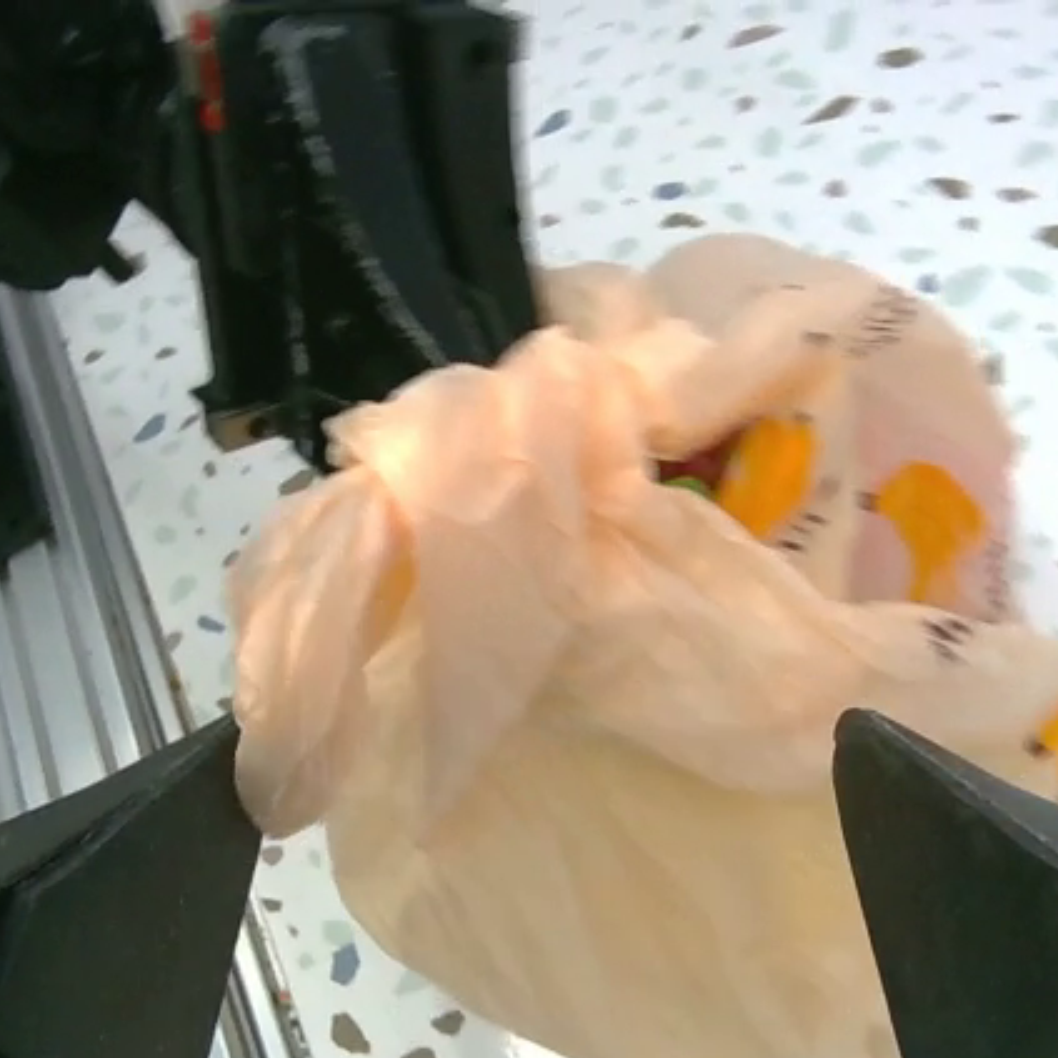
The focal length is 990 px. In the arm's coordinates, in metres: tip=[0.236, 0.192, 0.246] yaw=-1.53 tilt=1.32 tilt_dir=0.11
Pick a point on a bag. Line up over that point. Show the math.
Bag: pixel (549, 689)
Spot straight below the gripper: (654, 862)
Offset right in the picture ≈ -0.010 m
Offset up in the picture ≈ 0.022 m
Picture right, in the arm's axes = (cos(yaw), sin(yaw)) = (cos(-1.53), sin(-1.53)) = (0.041, -0.999)
Picture up, in the arm's axes = (-sin(yaw), cos(yaw)) = (0.999, 0.041)
Move = offset right × picture right + offset up × picture up = -0.010 × (0.041, -0.999) + 0.022 × (0.999, 0.041) = (0.022, 0.011) m
Goal = tip + move = (0.236, 0.192) + (0.022, 0.011) = (0.258, 0.203) m
Length of the move = √(0.022² + 0.011²) = 0.025 m
Lined up before the move (within 0.02 m)? 0.025 ≥ 0.02, so no
